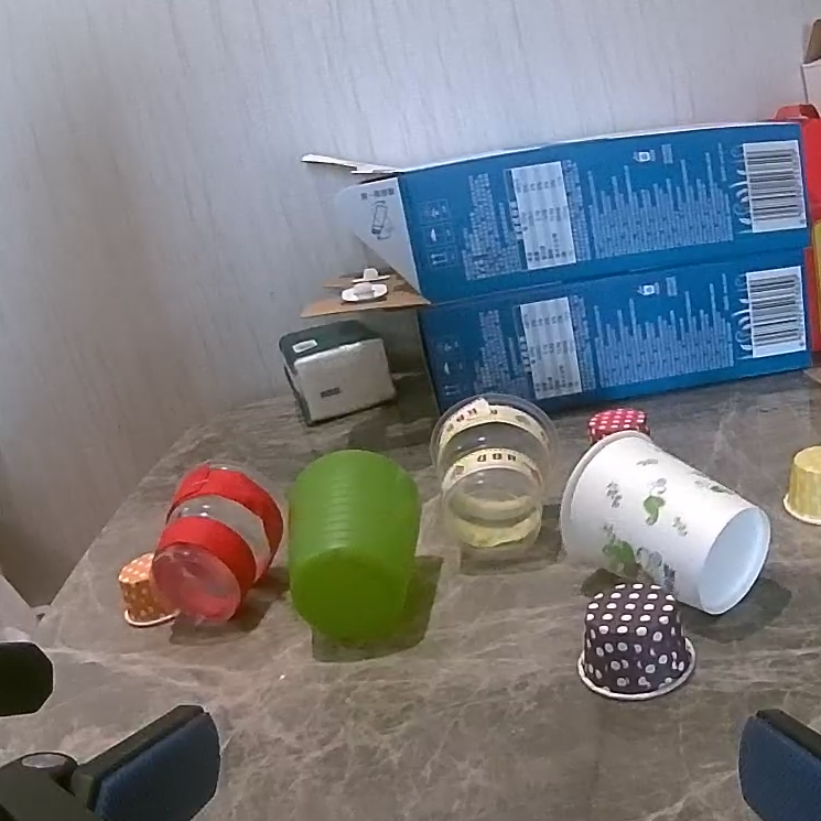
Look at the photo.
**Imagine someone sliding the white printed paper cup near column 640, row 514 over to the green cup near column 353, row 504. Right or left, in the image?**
Left.

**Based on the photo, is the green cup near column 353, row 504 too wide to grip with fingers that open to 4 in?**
Nope.

